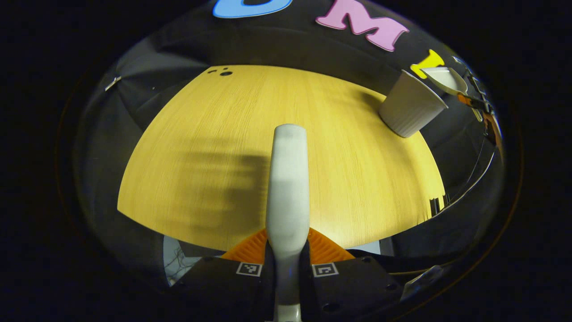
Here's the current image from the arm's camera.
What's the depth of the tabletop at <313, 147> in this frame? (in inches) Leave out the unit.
12.6

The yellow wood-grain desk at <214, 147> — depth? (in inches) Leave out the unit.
11.2

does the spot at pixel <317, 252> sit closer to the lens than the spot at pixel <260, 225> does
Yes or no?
Yes.

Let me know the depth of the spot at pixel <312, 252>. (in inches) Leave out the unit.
3.5

